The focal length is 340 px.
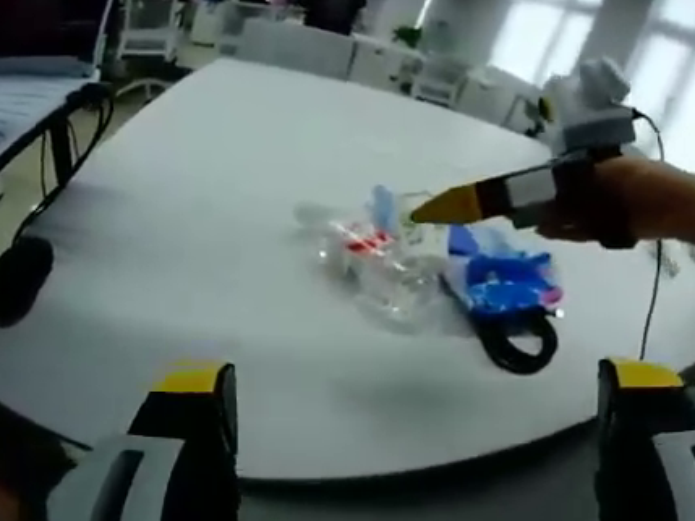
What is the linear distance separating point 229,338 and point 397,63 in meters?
3.36

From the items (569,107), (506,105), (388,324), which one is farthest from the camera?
(506,105)

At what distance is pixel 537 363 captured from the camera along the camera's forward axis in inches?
12.65

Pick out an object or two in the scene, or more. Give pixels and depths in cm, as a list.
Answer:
- wipes pack (503, 279): 37.5 cm
- bottle (360, 246): 33.9 cm

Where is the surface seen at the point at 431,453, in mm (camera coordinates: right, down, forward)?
(59, 156, 237)

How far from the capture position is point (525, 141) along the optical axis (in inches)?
47.32

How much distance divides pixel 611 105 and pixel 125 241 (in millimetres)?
471

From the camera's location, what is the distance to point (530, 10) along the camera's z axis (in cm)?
295.3

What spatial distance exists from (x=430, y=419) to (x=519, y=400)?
10.0cm

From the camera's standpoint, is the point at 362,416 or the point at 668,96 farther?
the point at 668,96

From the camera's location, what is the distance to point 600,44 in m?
2.07

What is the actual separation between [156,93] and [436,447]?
118.82 inches

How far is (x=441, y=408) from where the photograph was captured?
272mm

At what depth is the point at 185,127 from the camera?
1.805 ft

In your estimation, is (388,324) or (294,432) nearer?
(294,432)

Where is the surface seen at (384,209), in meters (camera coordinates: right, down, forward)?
(0.051, -0.070, 0.467)

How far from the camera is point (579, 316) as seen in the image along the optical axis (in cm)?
40.9

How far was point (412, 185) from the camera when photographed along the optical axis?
23.23 inches
